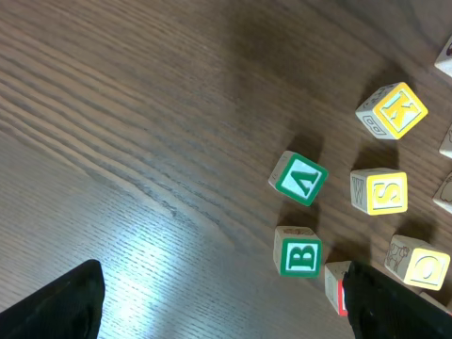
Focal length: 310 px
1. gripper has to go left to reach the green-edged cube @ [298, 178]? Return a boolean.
False
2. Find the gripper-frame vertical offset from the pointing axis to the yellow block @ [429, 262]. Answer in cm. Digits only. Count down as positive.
9.3
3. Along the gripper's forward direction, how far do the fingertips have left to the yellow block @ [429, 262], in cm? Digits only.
10.6
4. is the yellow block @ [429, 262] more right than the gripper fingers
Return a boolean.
True
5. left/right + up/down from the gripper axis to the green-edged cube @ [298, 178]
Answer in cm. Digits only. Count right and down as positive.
[5.6, 3.1]
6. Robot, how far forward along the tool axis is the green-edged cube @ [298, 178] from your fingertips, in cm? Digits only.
12.7
